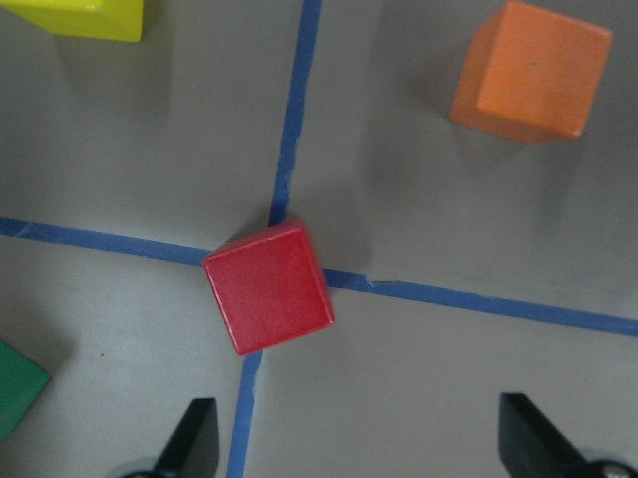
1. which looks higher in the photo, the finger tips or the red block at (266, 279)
The red block at (266, 279)
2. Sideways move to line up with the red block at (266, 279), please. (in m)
0.037 m to the left
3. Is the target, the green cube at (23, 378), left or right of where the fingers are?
Left
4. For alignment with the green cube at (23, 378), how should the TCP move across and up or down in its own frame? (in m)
0.175 m to the left, 0.029 m down
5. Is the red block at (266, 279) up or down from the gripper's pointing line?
Up
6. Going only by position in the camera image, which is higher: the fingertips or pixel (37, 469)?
The fingertips
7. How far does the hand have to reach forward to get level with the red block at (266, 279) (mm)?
55 mm
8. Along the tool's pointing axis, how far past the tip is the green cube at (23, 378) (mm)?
88 mm
